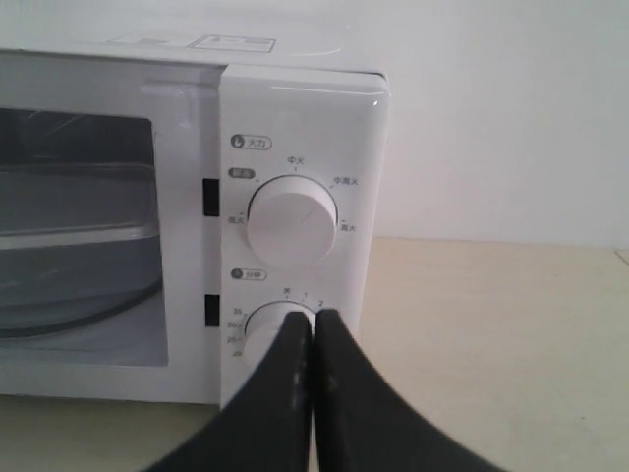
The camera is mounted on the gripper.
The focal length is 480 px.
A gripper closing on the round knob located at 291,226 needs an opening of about 43 millimetres.
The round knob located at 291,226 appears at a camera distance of 232 millimetres.
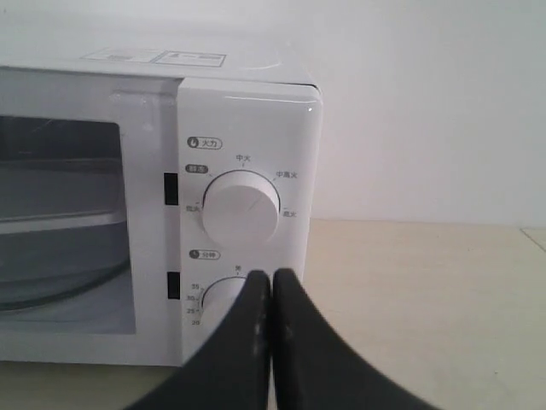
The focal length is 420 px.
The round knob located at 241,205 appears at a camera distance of 233 millimetres.
